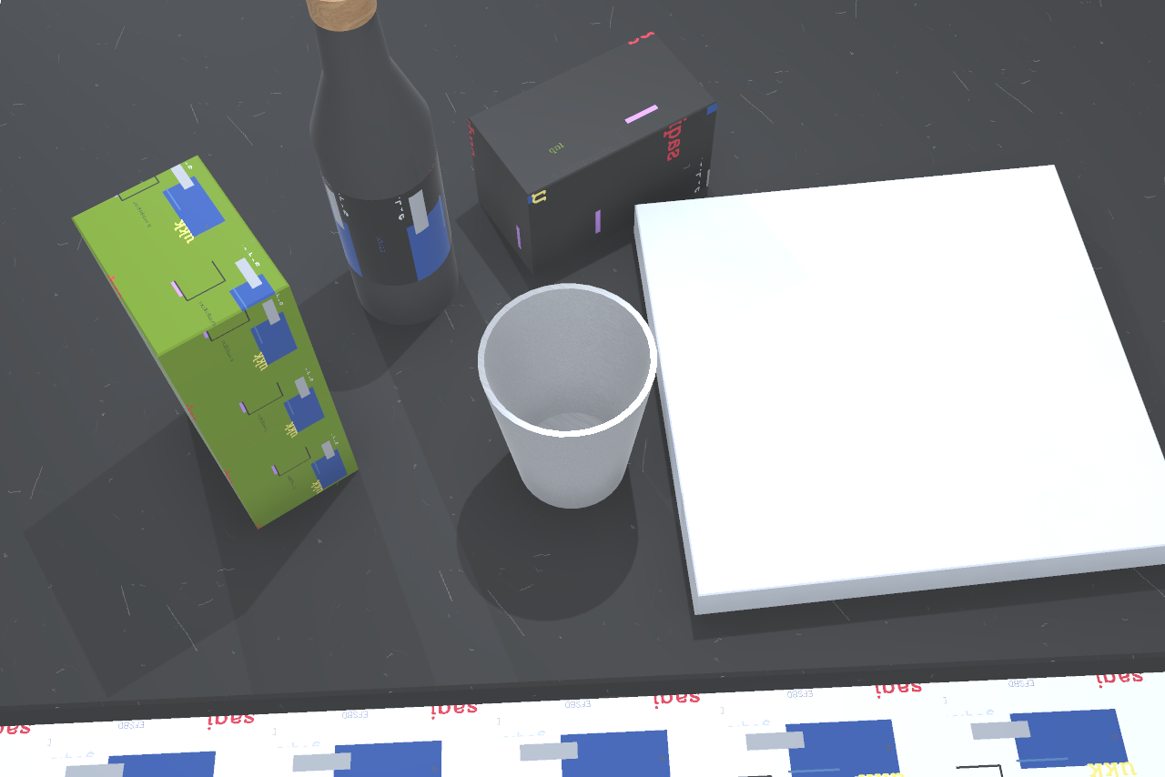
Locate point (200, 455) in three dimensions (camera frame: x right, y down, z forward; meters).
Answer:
(-0.208, 0.036, 0.696)

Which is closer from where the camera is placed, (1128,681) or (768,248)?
(768,248)

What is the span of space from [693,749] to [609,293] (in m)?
0.94

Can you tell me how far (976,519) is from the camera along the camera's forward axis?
64.0 centimetres

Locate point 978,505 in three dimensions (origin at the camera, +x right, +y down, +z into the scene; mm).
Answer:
(200, 59, 644)

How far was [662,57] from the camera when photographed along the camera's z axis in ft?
2.41

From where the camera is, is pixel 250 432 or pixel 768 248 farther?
pixel 768 248

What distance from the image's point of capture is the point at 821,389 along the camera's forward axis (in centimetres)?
67.8

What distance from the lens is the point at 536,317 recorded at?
63.1cm

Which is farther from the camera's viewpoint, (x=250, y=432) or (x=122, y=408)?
(x=122, y=408)

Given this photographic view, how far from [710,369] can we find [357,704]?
25.2cm

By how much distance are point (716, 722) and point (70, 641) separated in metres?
0.94

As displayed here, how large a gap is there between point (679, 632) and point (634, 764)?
2.746ft

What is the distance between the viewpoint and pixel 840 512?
64.3 centimetres

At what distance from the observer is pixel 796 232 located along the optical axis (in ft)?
2.39

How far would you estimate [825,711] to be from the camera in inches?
57.15

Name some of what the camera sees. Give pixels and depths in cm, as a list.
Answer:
- box (223, 336): 53.6 cm

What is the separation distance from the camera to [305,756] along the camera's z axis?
1.44 m
